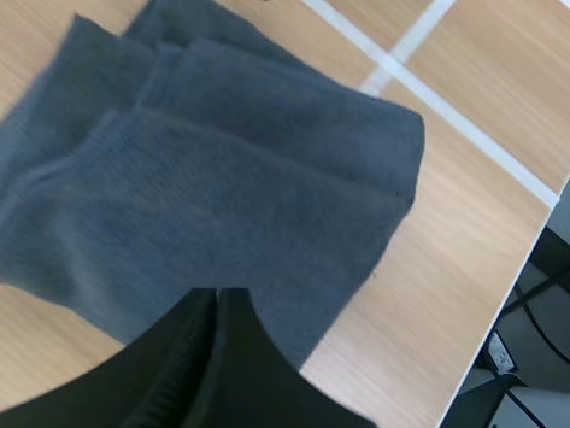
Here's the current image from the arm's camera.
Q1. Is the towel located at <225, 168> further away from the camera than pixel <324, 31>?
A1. No

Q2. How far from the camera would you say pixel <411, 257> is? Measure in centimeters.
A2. Approximately 29.4 cm

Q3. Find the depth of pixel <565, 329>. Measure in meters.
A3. Approximately 1.155 m

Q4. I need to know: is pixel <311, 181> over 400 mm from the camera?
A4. No

